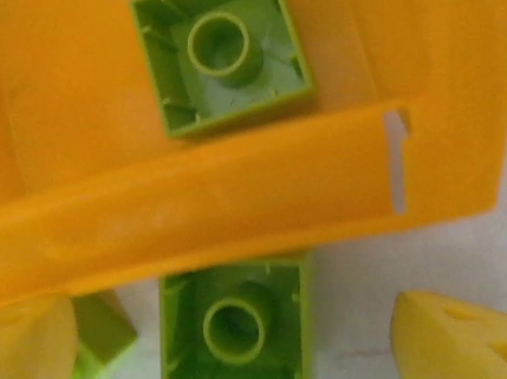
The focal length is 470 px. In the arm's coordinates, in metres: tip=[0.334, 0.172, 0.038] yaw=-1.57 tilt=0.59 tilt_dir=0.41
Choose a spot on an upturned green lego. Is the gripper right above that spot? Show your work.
Upturned green lego: at (238, 330)
Spot straight below the gripper: (238, 309)
Offset right in the image ~ -0.003 m
Offset up in the image ~ -0.007 m
Image right, in the arm's axes = (cos(yaw), sin(yaw)) = (cos(-1.57), sin(-1.57)) = (0.001, -1.000)
Image up, in the arm's axes = (-sin(yaw), cos(yaw)) = (1.000, 0.001)
Move = offset right * image right + offset up * image up = -0.003 * (0.001, -1.000) + (-0.007) * (1.000, 0.001) = (-0.007, 0.003) m
Target = tip + move = (0.334, 0.172) + (-0.007, 0.003) = (0.327, 0.175) m
Length of the move = sqrt((-0.007)**2 + 0.003**2) = 0.008 m
Lined up (within 0.02 m)? 0.008 < 0.02, so yes
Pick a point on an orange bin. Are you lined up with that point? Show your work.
Orange bin: at (170, 211)
Spot straight below the gripper: (238, 309)
Offset right in the image ~ -0.007 m
Offset up in the image ~ 0.022 m
Image right, in the arm's axes = (cos(yaw), sin(yaw)) = (cos(-1.57), sin(-1.57)) = (0.001, -1.000)
Image up, in the arm's axes = (-sin(yaw), cos(yaw)) = (1.000, 0.001)
Move = offset right * image right + offset up * image up = -0.007 * (0.001, -1.000) + 0.022 * (1.000, 0.001) = (0.022, 0.007) m
Target = tip + move = (0.334, 0.172) + (0.022, 0.007) = (0.356, 0.179) m
Length of the move = sqrt(0.022**2 + 0.007**2) = 0.023 m
Lined up (within 0.02 m)? 0.023 >= 0.02, so no
